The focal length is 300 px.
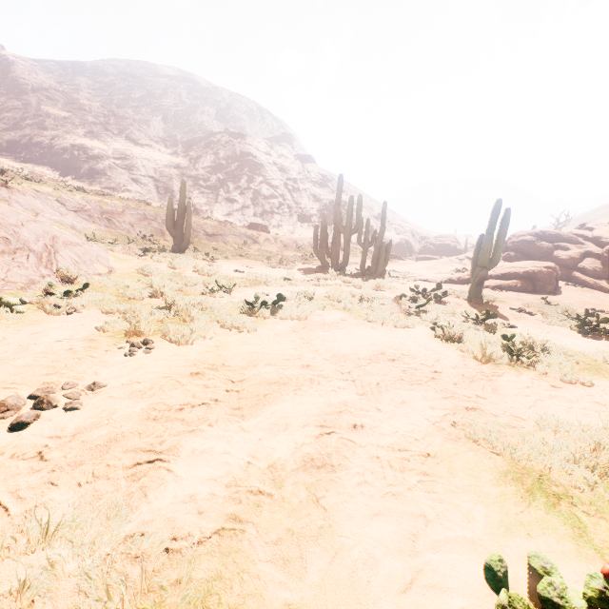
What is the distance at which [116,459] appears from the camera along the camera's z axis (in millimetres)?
2180

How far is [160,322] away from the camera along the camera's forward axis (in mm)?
5469

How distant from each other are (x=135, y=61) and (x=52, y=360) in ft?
342

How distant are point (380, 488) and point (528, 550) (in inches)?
33.7

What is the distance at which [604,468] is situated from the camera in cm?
250

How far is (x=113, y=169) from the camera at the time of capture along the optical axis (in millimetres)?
43562

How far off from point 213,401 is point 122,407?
0.80 meters

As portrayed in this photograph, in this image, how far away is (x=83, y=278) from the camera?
7852mm

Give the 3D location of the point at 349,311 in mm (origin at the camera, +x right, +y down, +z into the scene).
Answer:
(1157, 183, 7793)

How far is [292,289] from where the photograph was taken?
9828 mm

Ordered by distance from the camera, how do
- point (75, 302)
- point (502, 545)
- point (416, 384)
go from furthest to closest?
point (75, 302), point (416, 384), point (502, 545)

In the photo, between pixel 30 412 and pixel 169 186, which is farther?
pixel 169 186

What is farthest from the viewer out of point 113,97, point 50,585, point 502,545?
point 113,97

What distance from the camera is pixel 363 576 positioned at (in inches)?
61.1

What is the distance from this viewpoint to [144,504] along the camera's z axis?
1843 mm

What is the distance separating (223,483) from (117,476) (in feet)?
2.30

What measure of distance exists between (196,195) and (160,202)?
6.03 m

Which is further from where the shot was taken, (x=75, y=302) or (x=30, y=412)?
(x=75, y=302)

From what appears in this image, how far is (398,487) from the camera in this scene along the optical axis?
2127 mm

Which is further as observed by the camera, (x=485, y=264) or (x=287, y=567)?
(x=485, y=264)

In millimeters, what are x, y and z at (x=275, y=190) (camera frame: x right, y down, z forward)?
(-4769, -18684, 50031)

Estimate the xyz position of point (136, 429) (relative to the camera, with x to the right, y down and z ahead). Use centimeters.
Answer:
(-139, 103, 251)

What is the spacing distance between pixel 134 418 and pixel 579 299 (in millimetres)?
18385
